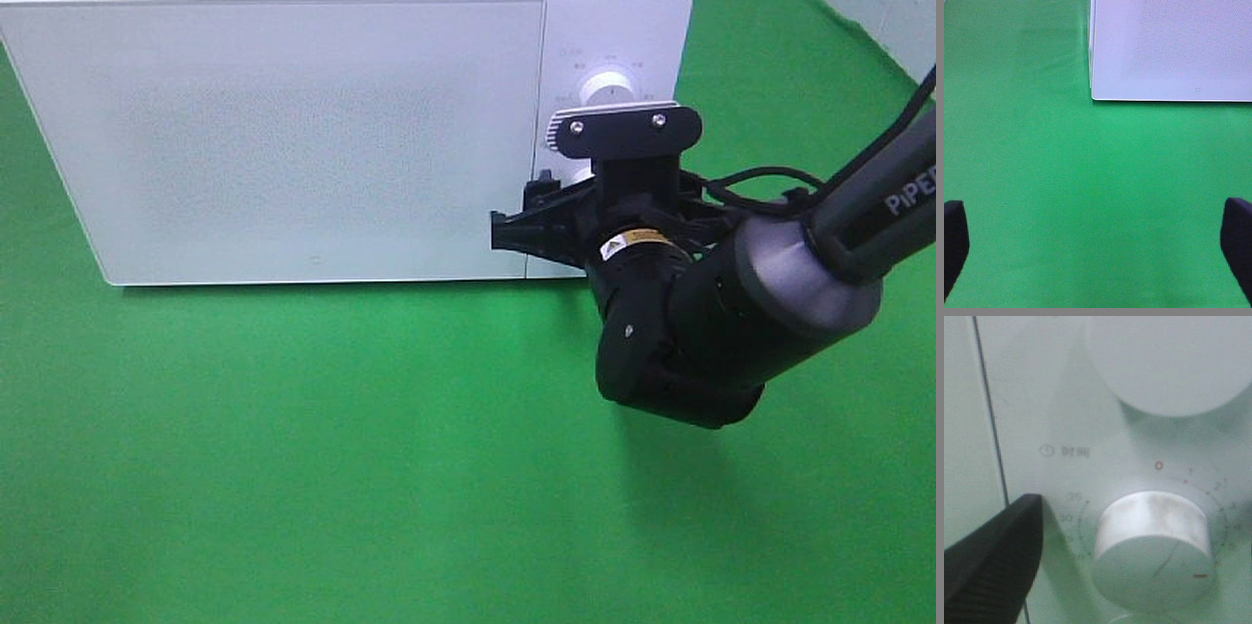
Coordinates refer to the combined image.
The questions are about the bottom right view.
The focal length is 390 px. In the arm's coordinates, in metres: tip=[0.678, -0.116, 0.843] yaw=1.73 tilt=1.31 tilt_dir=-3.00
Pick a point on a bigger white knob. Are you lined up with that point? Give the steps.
Bigger white knob: pixel (1179, 326)
Spot straight below the gripper: (1152, 523)
Error right in the image ≈ 0.000 m
Error up in the image ≈ -0.006 m (as if seen from straight overhead; perspective puts the point's pixel above the landing spot)
Image right, in the arm's axes = (cos(yaw), sin(yaw)) = (cos(1.73), sin(1.73)) = (-0.159, 0.987)
Image up, in the arm's axes = (-sin(yaw), cos(yaw)) = (-0.987, -0.159)
Move = error right × image right + error up × image up = 0.000 × (-0.159, 0.987) + (-0.006) × (-0.987, -0.159) = (0.006, 0.001) m
Goal = tip + move = (0.678, -0.116) + (0.006, 0.001) = (0.684, -0.115) m
Distance to move = √(0.006² + 0.001²) = 0.006 m
Lined up (within 0.02 m)? 0.006 < 0.02, so yes
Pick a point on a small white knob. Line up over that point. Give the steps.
Small white knob: pixel (1152, 550)
Spot straight below the gripper: (1152, 523)
Error right in the image ≈ -0.001 m
Error up in the image ≈ -0.011 m
Image right, in the arm's axes = (cos(yaw), sin(yaw)) = (cos(1.73), sin(1.73)) = (-0.159, 0.987)
Image up, in the arm's axes = (-sin(yaw), cos(yaw)) = (-0.987, -0.159)
Move = error right × image right + error up × image up = -0.001 × (-0.159, 0.987) + (-0.011) × (-0.987, -0.159) = (0.011, 0.001) m
Goal = tip + move = (0.678, -0.116) + (0.011, 0.001) = (0.689, -0.115) m
Distance to move = √(0.011² + 0.001²) = 0.011 m
Lined up already (within 0.02 m)? 0.011 < 0.02, so yes
